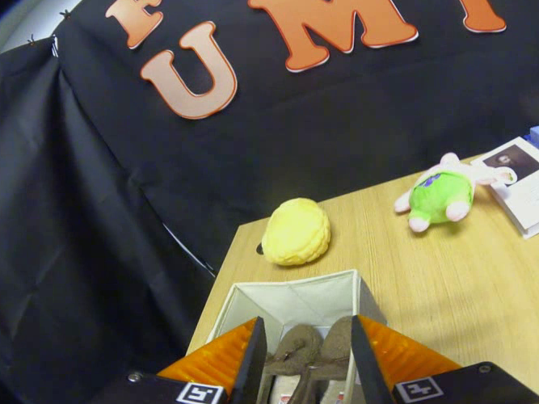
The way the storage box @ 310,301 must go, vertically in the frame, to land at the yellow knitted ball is up.
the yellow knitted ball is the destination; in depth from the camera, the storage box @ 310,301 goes farther
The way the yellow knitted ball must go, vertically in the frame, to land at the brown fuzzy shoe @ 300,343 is down.
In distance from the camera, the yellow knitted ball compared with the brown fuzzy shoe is farther.
